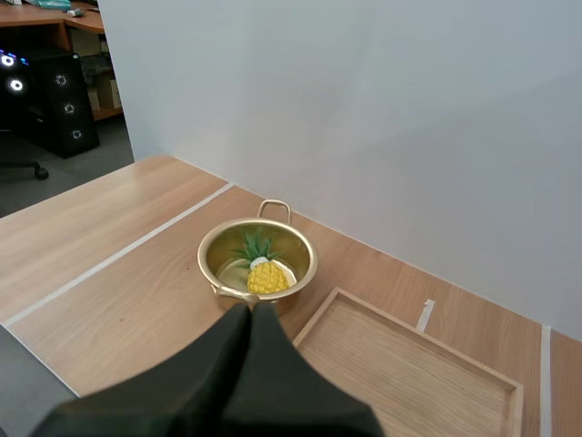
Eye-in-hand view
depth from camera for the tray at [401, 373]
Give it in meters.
It's 0.437 meters away.
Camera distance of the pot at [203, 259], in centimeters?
Close to 46.8 centimeters.
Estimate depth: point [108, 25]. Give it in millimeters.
Depth: 717 millimeters.
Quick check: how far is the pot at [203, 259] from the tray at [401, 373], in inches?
About 11.4 inches, straight-line.
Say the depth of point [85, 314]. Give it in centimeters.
Depth: 46.4 centimeters.
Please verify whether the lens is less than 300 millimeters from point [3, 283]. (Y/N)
N
